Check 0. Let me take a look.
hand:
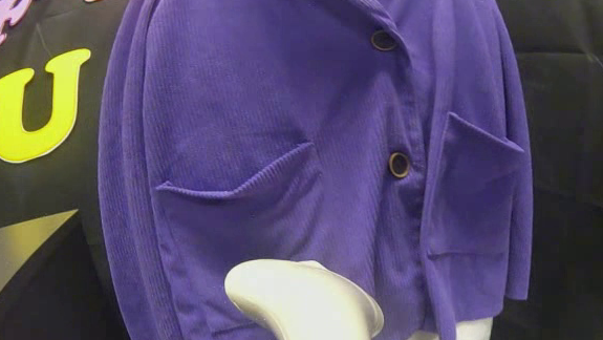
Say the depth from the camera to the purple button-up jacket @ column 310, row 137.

~27.3 cm.

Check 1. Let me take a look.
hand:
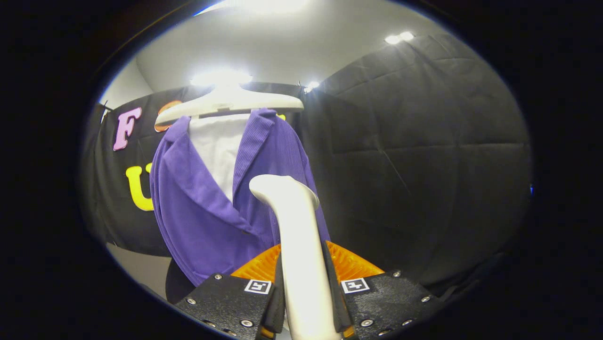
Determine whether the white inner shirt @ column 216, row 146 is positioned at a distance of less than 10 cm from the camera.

No.

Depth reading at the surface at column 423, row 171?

~42.9 cm.

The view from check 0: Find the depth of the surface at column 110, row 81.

~26.2 cm.

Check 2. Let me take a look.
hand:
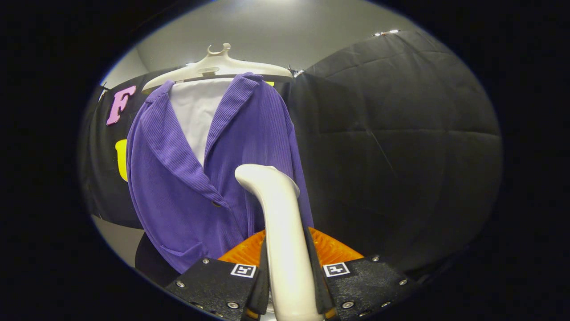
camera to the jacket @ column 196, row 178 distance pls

~18.1 cm.

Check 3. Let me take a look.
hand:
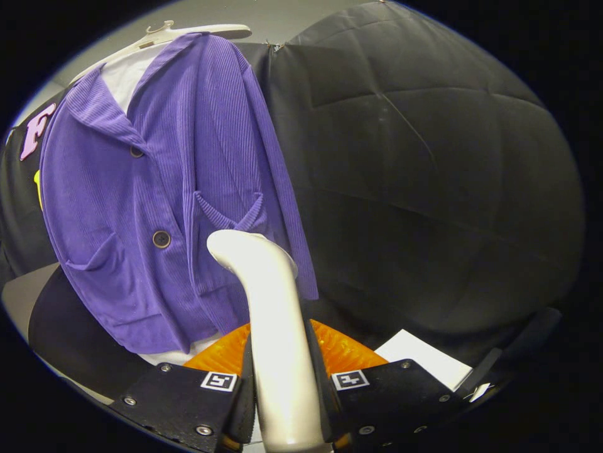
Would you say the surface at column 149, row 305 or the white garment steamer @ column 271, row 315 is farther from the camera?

The surface at column 149, row 305.

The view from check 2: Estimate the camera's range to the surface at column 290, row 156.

~26.4 cm.

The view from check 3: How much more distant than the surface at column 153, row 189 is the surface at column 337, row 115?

~40.7 cm.

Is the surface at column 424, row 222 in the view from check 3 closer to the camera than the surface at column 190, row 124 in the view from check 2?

No.

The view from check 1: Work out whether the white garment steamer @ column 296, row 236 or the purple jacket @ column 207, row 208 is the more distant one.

The purple jacket.

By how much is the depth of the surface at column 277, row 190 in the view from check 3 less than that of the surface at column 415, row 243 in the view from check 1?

17.9 cm.

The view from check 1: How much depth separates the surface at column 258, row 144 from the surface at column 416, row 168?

~18.5 cm.

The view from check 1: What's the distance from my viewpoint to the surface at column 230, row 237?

~24.9 cm.

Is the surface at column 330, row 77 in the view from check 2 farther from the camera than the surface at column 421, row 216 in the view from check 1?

Yes.

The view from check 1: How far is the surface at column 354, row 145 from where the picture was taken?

~71.0 cm.

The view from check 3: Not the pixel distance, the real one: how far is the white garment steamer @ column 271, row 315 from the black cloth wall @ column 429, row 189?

~49.0 cm.

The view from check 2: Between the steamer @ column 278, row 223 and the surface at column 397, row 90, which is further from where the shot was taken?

The surface at column 397, row 90.

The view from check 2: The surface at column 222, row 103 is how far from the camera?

~20.4 cm.

